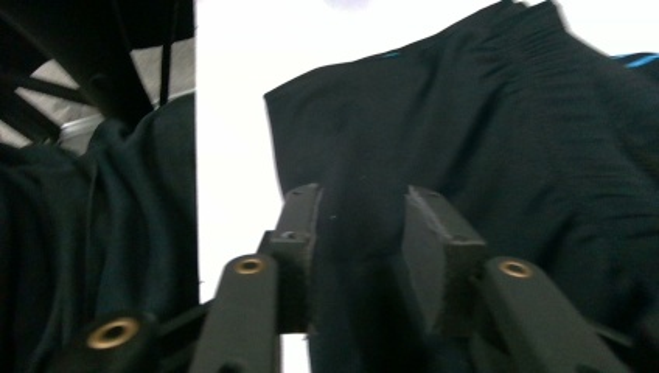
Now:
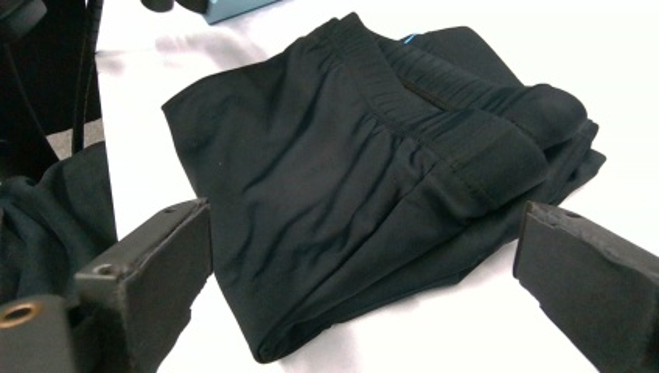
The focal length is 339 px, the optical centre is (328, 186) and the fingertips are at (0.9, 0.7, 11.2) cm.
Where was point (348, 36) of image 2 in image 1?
[539, 43]
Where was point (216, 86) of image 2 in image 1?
[335, 81]
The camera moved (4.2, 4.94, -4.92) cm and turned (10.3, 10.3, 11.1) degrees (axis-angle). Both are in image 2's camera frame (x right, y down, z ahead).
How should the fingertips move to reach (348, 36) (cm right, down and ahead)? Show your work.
In image 1: (539, 43)
Lens distortion: small
Corrected for the turn = (539, 43) rotated by (-10.3, -10.3, -11.1) degrees = (432, 92)
Disparity in x = 432 - 348 = 84 px
Pixels from centre = 432 - 328 = 104 px
Depth = (focal length * move right - pixels from centre * move ahead) / disparity = (339 * 4.2 - 104 * (-4.92)) / 84 = (1423.8 - (-511.68)) / 84 = 1935.48 / 84 = 23.0 cm
Right of the camera = (x - centre x) * depth / focal length = (348 - 328) * 23.0 / 339 = 1.4 cm
Down from the camera = (y - centre y) * depth / focal length = (36 - 186) * 23.0 / 339 = -10.2 cm
Offset = (right, down, depth) - fingertips = (1.4, -10.2, 23.0) - (0.9, 0.7, 11.2) = (0.5, -10.9, 11.8) cm
Between the fingers? no
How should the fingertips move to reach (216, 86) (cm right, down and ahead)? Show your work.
In image 1: (335, 81)
Lens distortion: small
Corrected for the turn = (335, 81) rotated by (-10.3, -10.3, -11.1) degrees = (260, 150)
Disparity in y = 150 - 86 = 64 px
Pixels from centre = 150 - 186 = -36 px
Depth = (focal length * move down - pixels from centre * move ahead) / disparity = (339 * 4.94 - (-36) * (-4.92)) / 64 = (1674.66 - 177.12) / 64 = 1497.54 / 64 = 23.4 cm
Right of the camera = (x - centre x) * depth / focal length = (216 - 328) * 23.4 / 339 = -7.7 cm
Down from the camera = (y - centre y) * depth / focal length = (86 - 186) * 23.4 / 339 = -6.9 cm
Offset = (right, down, depth) - fingertips = (-7.7, -6.9, 23.4) - (0.9, 0.7, 11.2) = (-8.6, -7.6, 12.2) cm
Between the fingers? no
